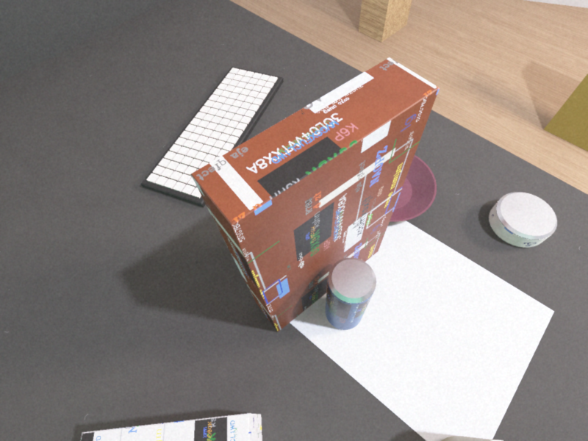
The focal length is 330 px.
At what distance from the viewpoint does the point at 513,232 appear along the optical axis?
49.5 centimetres

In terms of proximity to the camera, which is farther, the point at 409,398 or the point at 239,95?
the point at 239,95

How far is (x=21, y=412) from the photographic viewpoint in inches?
17.17

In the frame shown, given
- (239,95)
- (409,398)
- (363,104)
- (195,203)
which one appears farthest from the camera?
(239,95)

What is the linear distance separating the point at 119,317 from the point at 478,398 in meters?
0.50

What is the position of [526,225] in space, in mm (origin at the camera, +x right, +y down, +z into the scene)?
(346, 7, 496)

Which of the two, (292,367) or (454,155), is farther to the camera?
(454,155)

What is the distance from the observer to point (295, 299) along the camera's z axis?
1.354 ft

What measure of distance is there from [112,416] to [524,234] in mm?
619

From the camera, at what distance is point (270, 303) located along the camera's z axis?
1.186 ft

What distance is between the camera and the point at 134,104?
73.9cm

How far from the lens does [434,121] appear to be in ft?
2.17

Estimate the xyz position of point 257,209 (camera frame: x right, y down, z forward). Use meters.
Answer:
(-0.024, -0.007, 0.217)

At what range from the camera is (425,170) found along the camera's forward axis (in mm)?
574

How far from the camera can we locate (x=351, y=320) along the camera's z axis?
0.42 metres

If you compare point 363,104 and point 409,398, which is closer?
point 363,104

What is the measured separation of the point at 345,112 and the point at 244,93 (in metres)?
0.51

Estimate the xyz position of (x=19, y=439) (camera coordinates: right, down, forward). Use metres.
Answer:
(-0.346, 0.277, 0.420)

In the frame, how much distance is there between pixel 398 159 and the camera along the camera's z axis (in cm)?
31.3

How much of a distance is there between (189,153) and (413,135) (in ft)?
1.50

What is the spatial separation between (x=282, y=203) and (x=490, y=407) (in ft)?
1.28

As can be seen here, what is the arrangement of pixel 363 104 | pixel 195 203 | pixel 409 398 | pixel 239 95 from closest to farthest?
pixel 363 104
pixel 409 398
pixel 195 203
pixel 239 95

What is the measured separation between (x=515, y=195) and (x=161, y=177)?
1.952 ft
